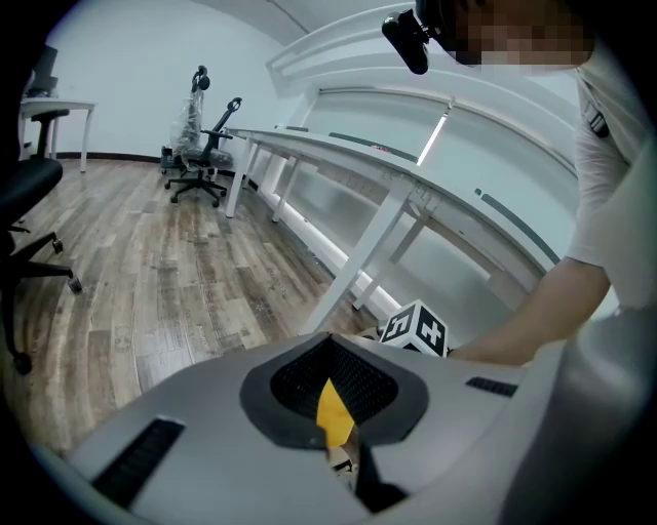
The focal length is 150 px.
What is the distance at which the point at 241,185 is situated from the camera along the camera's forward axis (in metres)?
2.191

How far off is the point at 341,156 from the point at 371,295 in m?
0.946

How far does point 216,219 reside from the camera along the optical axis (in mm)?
1075

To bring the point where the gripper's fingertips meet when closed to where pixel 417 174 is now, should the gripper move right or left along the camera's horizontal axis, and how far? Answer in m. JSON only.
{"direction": "right", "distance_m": 0.191}

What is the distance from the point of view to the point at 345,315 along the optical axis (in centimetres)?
92.7

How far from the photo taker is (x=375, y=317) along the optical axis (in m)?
1.041

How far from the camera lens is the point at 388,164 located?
0.342 m

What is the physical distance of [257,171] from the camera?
86.54 inches

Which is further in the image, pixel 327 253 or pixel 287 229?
pixel 287 229

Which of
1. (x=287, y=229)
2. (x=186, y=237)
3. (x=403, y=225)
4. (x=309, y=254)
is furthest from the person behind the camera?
(x=287, y=229)

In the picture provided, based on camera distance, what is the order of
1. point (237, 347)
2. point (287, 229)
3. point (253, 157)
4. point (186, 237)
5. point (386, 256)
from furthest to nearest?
point (253, 157) > point (287, 229) > point (386, 256) > point (186, 237) > point (237, 347)

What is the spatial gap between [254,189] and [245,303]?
2.269 meters

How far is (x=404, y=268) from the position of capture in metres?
1.122

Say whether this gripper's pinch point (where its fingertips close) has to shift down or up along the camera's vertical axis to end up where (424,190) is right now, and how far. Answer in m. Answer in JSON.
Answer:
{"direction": "up", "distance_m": 0.215}

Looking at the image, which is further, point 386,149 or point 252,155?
point 252,155

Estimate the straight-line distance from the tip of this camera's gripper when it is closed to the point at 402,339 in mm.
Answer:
87

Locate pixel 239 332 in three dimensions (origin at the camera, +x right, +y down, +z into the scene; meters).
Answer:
(-0.348, 0.290, 0.532)

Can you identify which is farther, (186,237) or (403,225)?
(403,225)

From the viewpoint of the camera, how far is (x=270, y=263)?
993 millimetres

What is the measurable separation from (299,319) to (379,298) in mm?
663

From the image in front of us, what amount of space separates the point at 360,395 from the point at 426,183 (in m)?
0.399

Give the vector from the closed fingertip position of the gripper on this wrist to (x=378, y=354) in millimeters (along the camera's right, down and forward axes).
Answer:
(18, -4, -38)

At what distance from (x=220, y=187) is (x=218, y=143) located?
0.728 metres

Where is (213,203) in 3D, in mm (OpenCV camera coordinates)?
(-1066, -522, 1204)

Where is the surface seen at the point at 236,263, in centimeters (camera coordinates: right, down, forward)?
(-53.6, 2.0, 83.6)

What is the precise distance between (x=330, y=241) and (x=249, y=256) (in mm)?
816

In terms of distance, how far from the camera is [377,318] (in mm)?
1045
